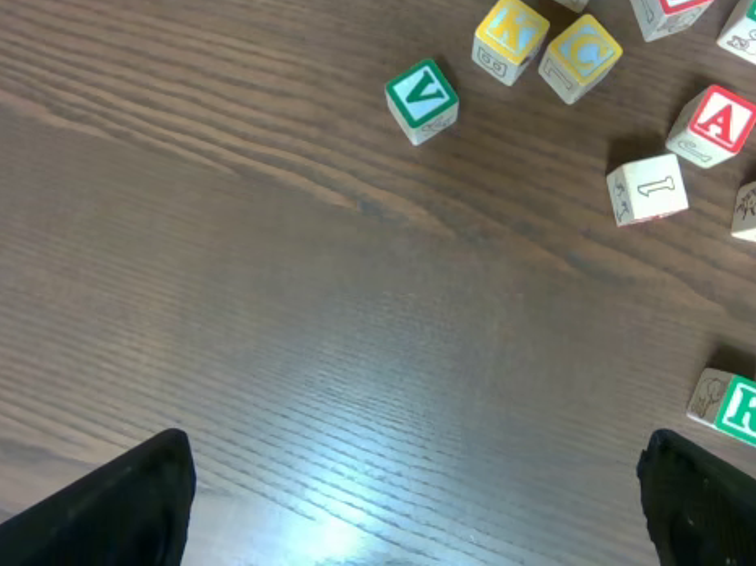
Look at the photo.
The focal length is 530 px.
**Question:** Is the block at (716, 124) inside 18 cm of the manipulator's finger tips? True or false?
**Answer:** False

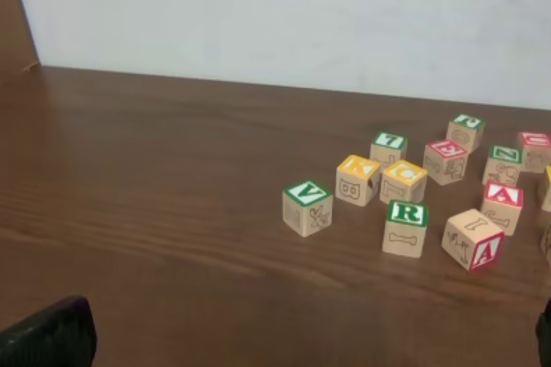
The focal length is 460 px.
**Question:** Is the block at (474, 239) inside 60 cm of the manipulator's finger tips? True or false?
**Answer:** True

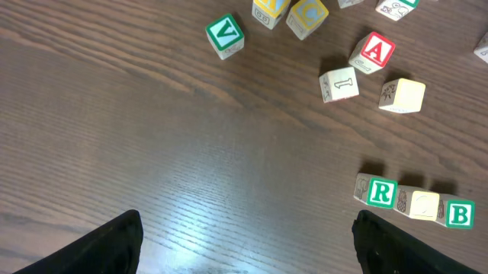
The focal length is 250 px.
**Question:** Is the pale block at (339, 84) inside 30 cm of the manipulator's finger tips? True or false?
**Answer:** True

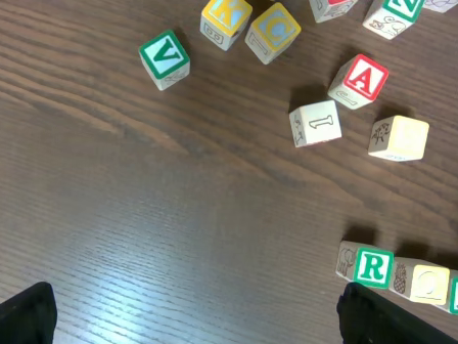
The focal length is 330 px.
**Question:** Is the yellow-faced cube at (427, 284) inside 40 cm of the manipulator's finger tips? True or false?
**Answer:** True

